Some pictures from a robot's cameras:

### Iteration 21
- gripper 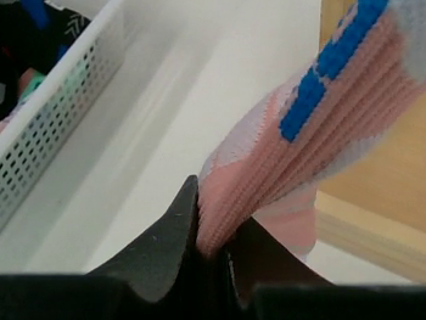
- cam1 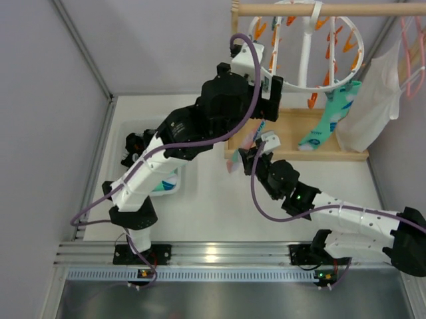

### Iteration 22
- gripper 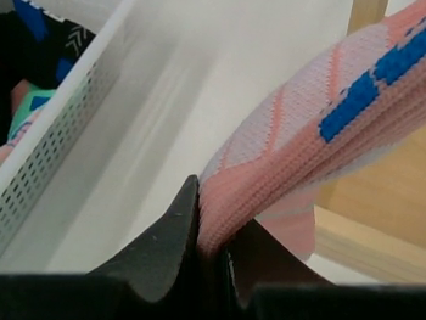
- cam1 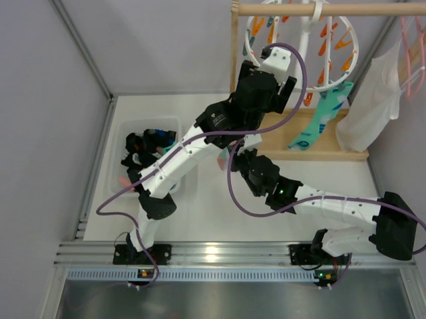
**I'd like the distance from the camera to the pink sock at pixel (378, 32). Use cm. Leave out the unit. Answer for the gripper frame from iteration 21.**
6.3

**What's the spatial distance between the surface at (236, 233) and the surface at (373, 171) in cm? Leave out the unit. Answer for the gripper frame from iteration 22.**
35.0

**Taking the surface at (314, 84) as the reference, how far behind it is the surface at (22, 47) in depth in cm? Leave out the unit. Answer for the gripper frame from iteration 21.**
40.1

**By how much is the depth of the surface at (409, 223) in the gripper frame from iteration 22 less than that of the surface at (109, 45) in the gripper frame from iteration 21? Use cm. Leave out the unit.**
7.7

